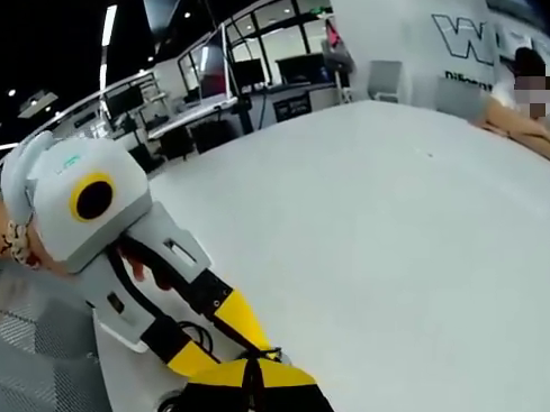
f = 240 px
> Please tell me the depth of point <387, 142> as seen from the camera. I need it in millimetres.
About 477 millimetres.
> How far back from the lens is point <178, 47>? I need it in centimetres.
I'd estimate 411.2 centimetres.
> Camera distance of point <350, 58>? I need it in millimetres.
Roughly 1955 millimetres.
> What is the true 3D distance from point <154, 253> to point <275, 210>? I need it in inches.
Close to 7.5 inches.
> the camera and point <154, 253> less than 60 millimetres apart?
no
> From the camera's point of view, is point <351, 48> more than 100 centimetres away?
yes
